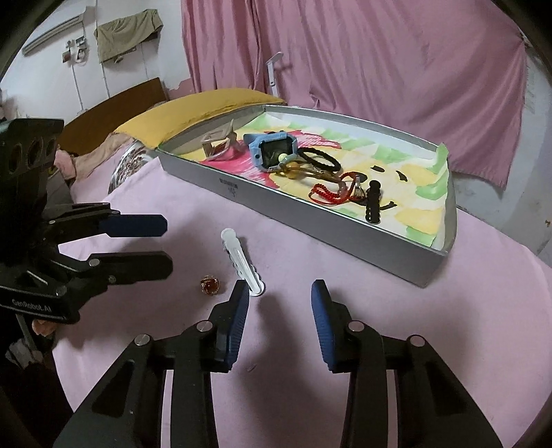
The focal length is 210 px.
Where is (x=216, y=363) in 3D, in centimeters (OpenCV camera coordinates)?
(-2.2, 4.6, 6.3)

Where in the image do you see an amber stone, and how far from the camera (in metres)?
(209, 286), 0.142 metres

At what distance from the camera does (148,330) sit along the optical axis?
122 mm

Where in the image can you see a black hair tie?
(321, 160)

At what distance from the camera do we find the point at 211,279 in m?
0.145

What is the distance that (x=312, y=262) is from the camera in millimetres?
154

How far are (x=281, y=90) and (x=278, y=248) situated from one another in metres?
1.409

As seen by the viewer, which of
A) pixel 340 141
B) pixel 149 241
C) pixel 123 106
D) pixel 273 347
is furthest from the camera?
pixel 123 106

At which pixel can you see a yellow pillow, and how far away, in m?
(199, 110), 0.564 m

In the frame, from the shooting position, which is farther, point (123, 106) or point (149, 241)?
point (123, 106)

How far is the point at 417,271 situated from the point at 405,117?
1168mm

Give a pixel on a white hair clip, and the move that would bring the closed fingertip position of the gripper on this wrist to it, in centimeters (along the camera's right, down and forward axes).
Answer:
[242,262], offset (-2.7, -1.5, 2.4)

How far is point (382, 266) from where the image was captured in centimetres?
13.8

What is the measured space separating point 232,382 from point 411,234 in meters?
0.172

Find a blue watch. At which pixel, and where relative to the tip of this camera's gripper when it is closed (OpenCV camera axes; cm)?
(272, 152), offset (-0.7, -12.3, 8.7)

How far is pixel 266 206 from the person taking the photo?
17.3cm

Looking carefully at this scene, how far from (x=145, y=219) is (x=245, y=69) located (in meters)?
1.586

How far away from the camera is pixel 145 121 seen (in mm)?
529

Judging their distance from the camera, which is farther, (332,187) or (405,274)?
(332,187)

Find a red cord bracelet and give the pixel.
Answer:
(328, 192)

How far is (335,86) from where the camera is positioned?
1004mm

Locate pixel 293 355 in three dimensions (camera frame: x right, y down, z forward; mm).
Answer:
(9, 72, 110)

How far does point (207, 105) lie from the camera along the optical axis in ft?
1.927
